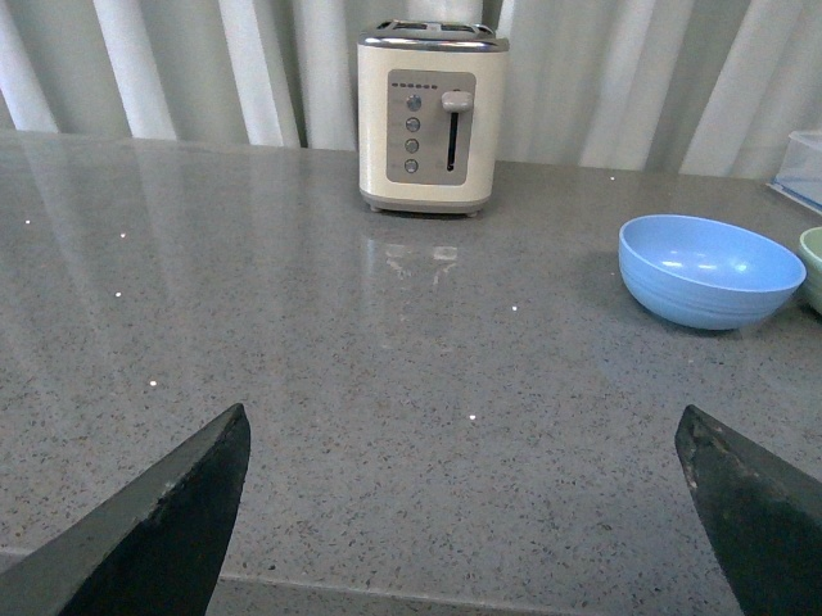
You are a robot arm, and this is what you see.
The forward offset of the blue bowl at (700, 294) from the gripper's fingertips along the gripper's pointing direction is 9 inches.
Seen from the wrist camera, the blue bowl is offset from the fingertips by 8 inches to the right.
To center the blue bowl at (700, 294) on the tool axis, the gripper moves 8 inches to the right and 4 inches down.
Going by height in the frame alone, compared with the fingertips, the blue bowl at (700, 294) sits higher.
